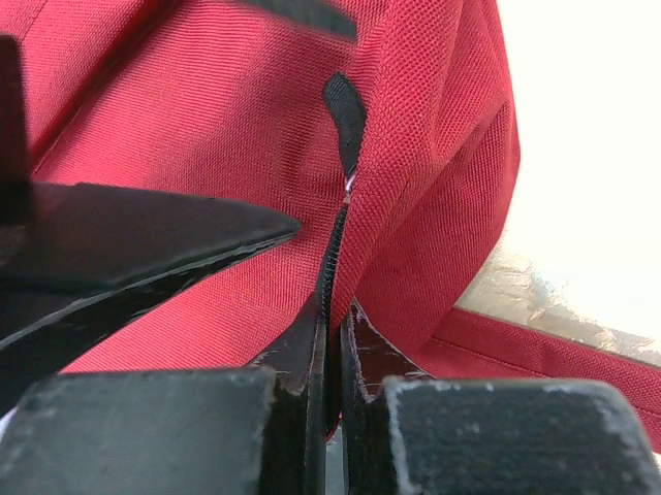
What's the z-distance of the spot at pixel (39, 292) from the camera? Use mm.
74 millimeters.
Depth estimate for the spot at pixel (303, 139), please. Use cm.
14.7 centimeters.
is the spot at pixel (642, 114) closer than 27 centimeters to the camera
Yes.
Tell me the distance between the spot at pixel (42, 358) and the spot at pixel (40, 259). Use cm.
2.0 centimeters.
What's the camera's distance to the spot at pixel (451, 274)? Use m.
0.164 meters.
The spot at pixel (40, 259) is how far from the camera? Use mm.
81 millimeters.
